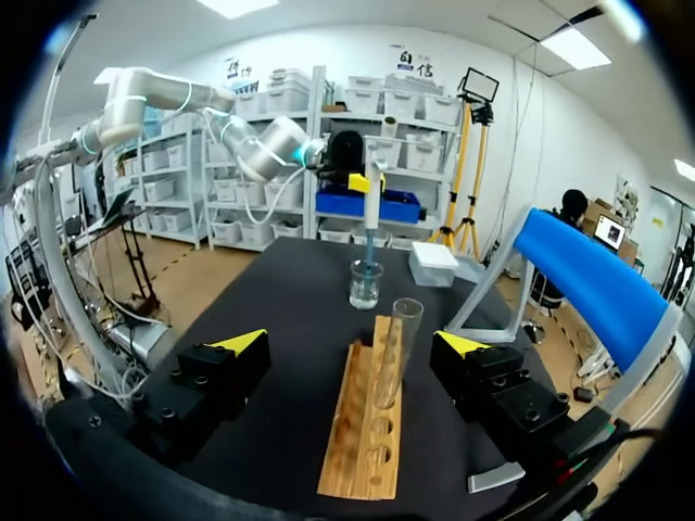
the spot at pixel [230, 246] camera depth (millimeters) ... 2343
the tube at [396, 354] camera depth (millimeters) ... 152
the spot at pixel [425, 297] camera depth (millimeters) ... 506
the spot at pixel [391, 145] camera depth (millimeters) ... 1536
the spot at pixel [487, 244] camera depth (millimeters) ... 2316
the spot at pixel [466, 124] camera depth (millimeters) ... 1344
